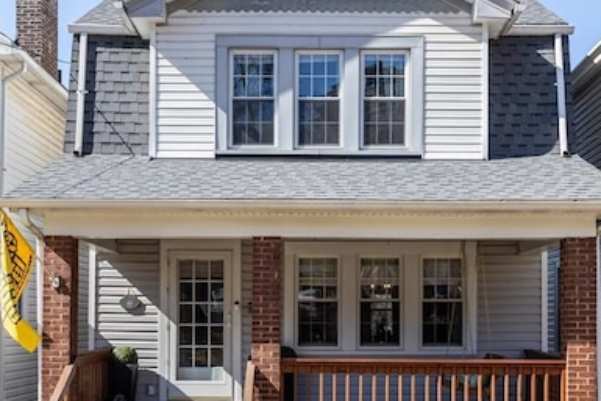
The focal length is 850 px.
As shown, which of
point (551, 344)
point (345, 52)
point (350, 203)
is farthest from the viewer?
point (551, 344)

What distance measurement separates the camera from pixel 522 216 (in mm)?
9845

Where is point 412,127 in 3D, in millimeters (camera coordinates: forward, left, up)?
(11575, -1540, 1005)

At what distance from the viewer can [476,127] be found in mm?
11564

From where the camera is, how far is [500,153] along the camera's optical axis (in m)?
11.6

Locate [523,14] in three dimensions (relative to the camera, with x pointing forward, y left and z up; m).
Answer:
(12.61, -3.34, 2.78)

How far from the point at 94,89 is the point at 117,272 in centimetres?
267

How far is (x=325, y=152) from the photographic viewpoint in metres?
11.6

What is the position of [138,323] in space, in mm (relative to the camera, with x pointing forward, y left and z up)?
(12359, 2357, -1792)

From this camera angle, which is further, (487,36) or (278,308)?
(487,36)

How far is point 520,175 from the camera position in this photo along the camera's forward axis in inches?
422

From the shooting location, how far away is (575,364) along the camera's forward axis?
31.8ft

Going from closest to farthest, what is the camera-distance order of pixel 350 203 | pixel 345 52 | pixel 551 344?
pixel 350 203 → pixel 345 52 → pixel 551 344

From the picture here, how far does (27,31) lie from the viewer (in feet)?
46.4

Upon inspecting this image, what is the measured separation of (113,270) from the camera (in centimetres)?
1250

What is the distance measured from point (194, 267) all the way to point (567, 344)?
5.38 metres

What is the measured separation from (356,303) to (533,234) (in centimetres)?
318

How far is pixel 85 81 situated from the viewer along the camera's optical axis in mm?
11901

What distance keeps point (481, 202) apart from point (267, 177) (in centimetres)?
272

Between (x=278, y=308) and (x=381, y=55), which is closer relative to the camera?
(x=278, y=308)

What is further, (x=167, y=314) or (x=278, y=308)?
(x=167, y=314)

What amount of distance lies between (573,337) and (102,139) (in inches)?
262

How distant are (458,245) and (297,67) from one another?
11.3ft
